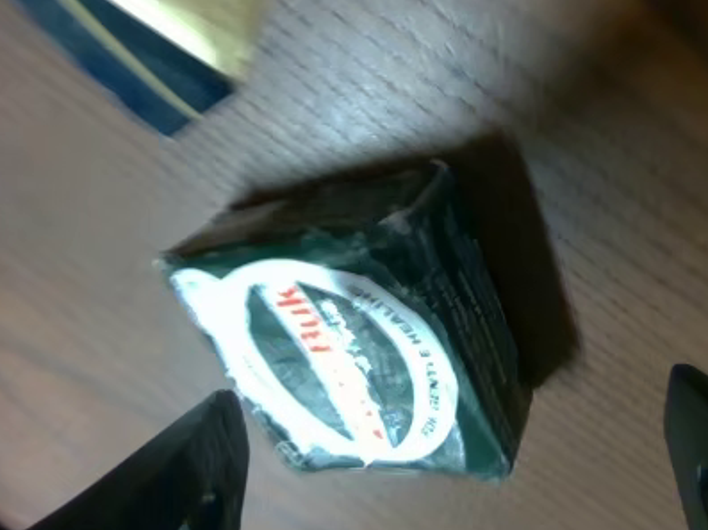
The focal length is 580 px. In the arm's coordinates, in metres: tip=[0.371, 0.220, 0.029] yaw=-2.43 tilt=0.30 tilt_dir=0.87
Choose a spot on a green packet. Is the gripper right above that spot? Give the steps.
Green packet: at (330, 281)
Where the gripper would land: (463, 364)
Error right in the picture ≈ -0.024 m
Error up in the picture ≈ 0.015 m
Picture right, in the arm's axes = (cos(yaw), sin(yaw)) = (cos(-2.43), sin(-2.43)) = (-0.757, -0.653)
Picture up, in the arm's axes = (-sin(yaw), cos(yaw)) = (0.653, -0.757)
Move = error right × picture right + error up × picture up = -0.024 × (-0.757, -0.653) + 0.015 × (0.653, -0.757) = (0.028, 0.004) m
New position = tip + move = (0.371, 0.220) + (0.028, 0.004) = (0.399, 0.224) m
Length of the move = √(0.028² + 0.004²) = 0.028 m
Lined up (within 0.02 m)? 0.028 ≥ 0.02, so no
